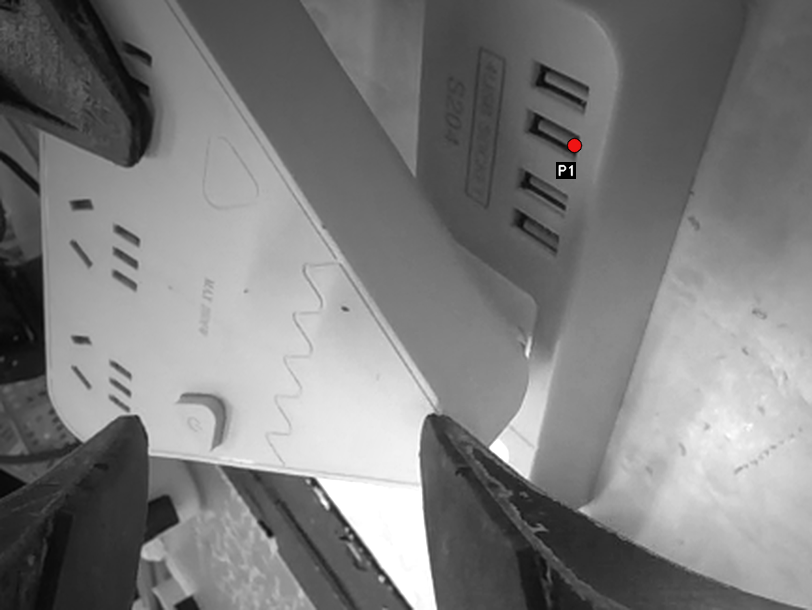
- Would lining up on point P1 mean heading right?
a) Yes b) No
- a)
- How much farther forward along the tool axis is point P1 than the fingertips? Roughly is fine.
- 3 centimetres
